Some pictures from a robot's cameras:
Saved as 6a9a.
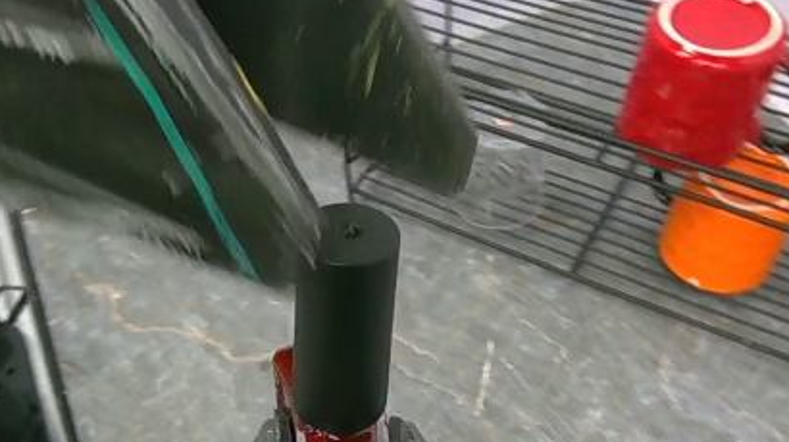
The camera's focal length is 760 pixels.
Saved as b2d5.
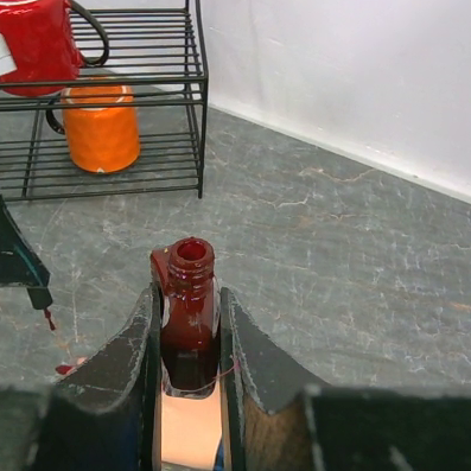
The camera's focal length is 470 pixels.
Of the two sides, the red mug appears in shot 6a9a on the right.
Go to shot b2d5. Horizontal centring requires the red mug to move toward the right.
